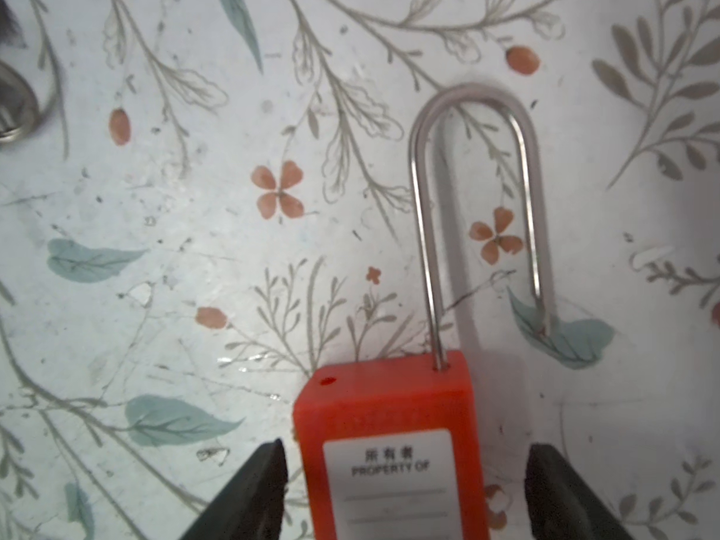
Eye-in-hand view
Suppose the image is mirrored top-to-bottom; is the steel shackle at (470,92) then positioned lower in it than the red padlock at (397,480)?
yes
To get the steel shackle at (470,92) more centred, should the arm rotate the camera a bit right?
yes
